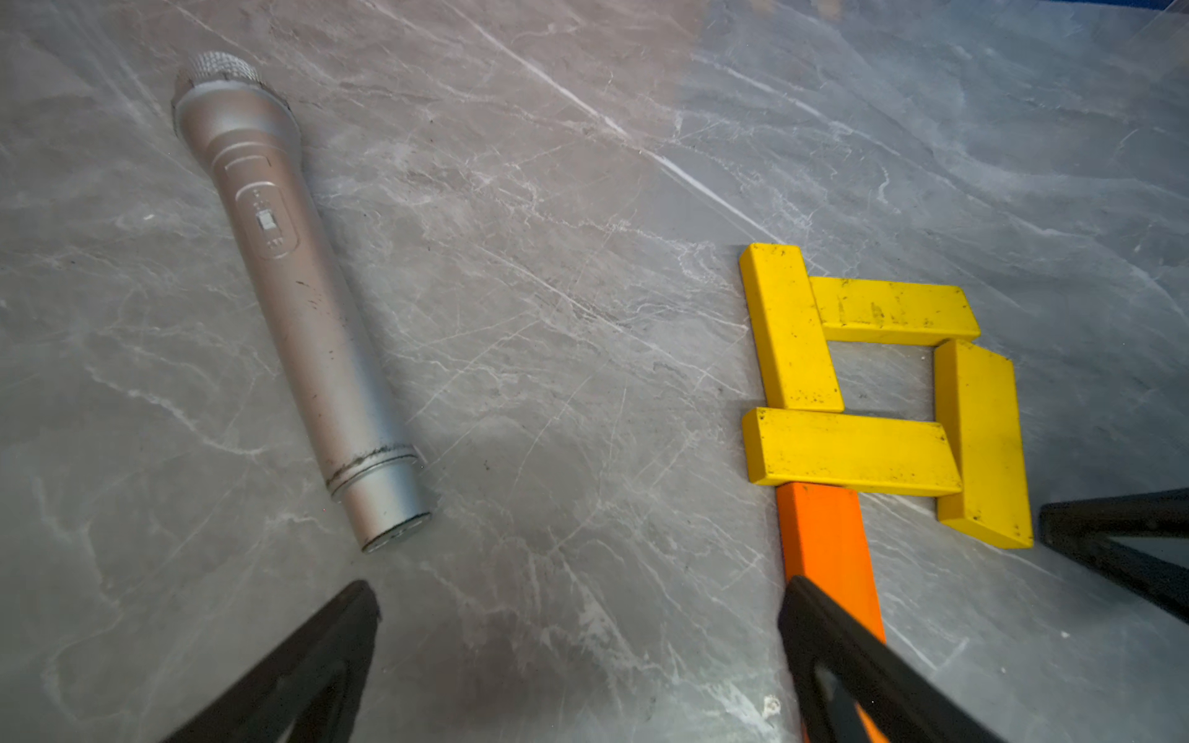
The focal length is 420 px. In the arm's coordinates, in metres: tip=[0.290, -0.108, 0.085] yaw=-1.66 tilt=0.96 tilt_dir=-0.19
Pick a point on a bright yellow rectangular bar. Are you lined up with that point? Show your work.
Bright yellow rectangular bar: at (988, 512)
Spot straight below the gripper: (556, 599)
Error right in the image ≈ 0.184 m
Error up in the image ≈ 0.031 m
Image right, in the arm's axes = (cos(yaw), sin(yaw)) = (cos(-1.66), sin(-1.66)) = (-0.089, -0.996)
Image up, in the arm's axes = (-sin(yaw), cos(yaw)) = (0.996, -0.089)
Move = error right · image right + error up · image up = 0.184 · (-0.089, -0.996) + 0.031 · (0.996, -0.089) = (0.015, -0.186) m
New position = tip + move = (0.290, -0.108) + (0.015, -0.186) = (0.305, -0.294) m
Length of the move = √(0.015² + (-0.186)²) = 0.187 m
Lined up (within 0.02 m)? 0.187 ≥ 0.02, so no
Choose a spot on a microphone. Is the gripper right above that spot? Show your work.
Microphone: at (233, 119)
Spot straight below the gripper: (556, 599)
Error right in the image ≈ -0.153 m
Error up in the image ≈ 0.177 m
Image right, in the arm's axes = (cos(yaw), sin(yaw)) = (cos(-1.66), sin(-1.66)) = (-0.089, -0.996)
Image up, in the arm's axes = (-sin(yaw), cos(yaw)) = (0.996, -0.089)
Move = error right · image right + error up · image up = -0.153 · (-0.089, -0.996) + 0.177 · (0.996, -0.089) = (0.190, 0.137) m
New position = tip + move = (0.290, -0.108) + (0.190, 0.137) = (0.480, 0.029) m
Length of the move = √(0.190² + 0.137²) = 0.234 m
Lined up (within 0.02 m)? 0.234 ≥ 0.02, so no
